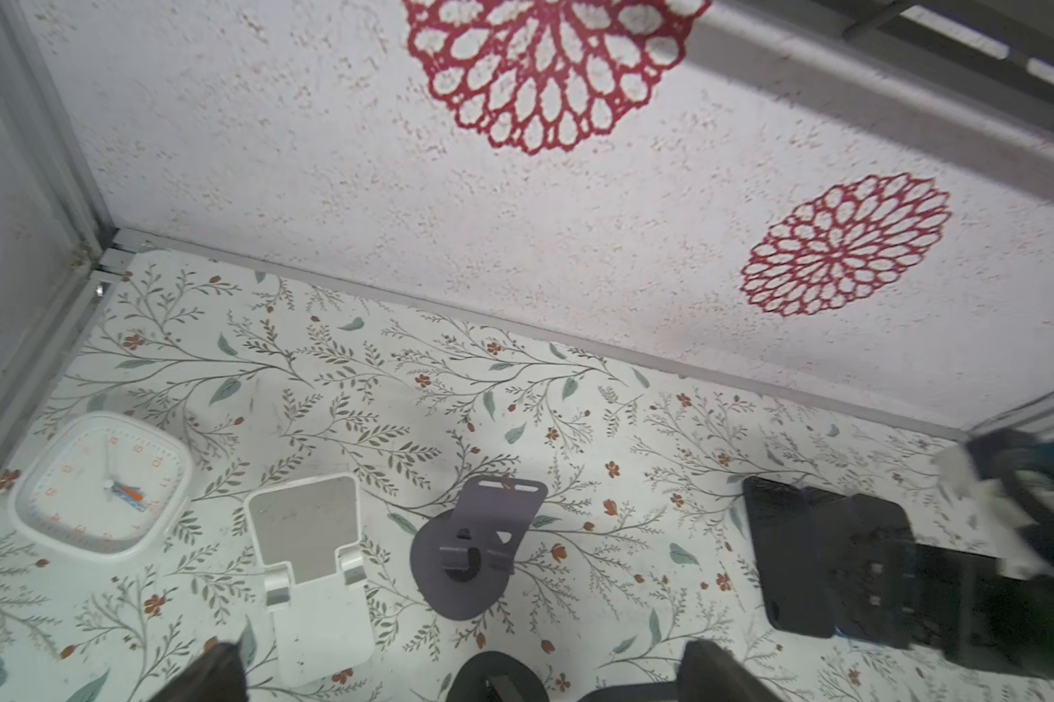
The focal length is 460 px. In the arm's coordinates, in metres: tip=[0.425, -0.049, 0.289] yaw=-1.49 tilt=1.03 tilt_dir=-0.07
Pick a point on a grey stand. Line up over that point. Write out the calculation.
Grey stand: pixel (464, 545)
Where the gripper would land: (385, 693)
Error right in the picture ≈ 0.044 m
Error up in the picture ≈ 0.086 m
Picture right, in the arm's axes = (cos(yaw), sin(yaw)) = (cos(-1.49), sin(-1.49)) = (0.081, -0.997)
Picture up, in the arm's axes = (-sin(yaw), cos(yaw)) = (0.997, 0.081)
Move = error right × picture right + error up × picture up = 0.044 × (0.081, -0.997) + 0.086 × (0.997, 0.081) = (0.089, -0.037) m
Target = tip + move = (0.425, -0.049) + (0.089, -0.037) = (0.514, -0.086) m
Distance to move = √(0.089² + (-0.037)²) = 0.096 m
Already lined up (within 0.02 m)? 0.096 ≥ 0.02, so no
